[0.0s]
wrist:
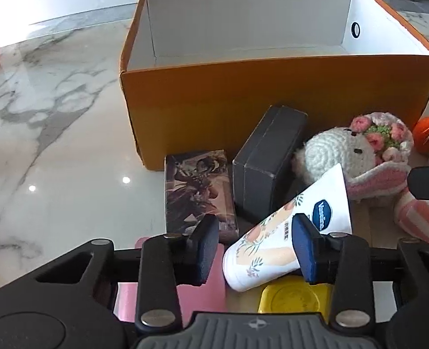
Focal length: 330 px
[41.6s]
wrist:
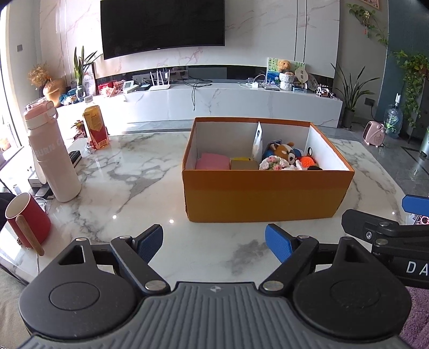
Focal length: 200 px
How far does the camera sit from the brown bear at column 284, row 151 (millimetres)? 420 millimeters
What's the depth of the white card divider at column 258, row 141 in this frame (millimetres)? 423 millimeters
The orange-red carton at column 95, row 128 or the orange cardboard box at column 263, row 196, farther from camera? the orange-red carton
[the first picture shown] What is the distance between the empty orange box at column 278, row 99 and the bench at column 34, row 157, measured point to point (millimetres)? 281 millimeters
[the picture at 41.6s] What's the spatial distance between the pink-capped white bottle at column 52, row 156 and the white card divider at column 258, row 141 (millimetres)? 450 millimeters
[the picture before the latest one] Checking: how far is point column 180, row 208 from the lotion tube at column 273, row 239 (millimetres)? 92 millimeters
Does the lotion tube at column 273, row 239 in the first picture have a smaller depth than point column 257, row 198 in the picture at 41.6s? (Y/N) Y
